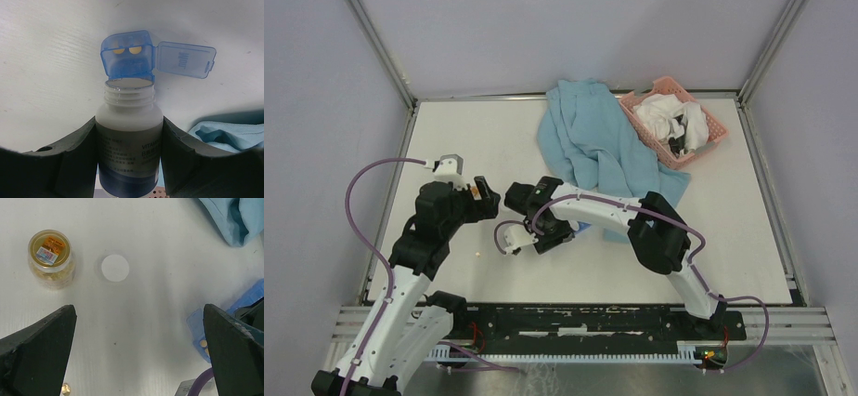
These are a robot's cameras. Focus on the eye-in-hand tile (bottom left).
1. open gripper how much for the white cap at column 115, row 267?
approx. 1.5 in
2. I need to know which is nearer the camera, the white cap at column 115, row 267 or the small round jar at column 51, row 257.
the small round jar
